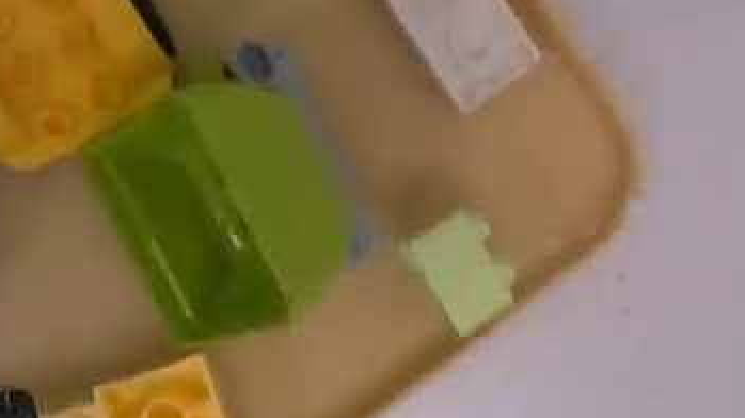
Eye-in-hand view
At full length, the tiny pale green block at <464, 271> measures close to 0.034 m.
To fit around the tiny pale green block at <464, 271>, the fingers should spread 0.022 m.
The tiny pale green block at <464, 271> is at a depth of 0.249 m.
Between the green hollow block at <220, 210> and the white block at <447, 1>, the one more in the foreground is the green hollow block.
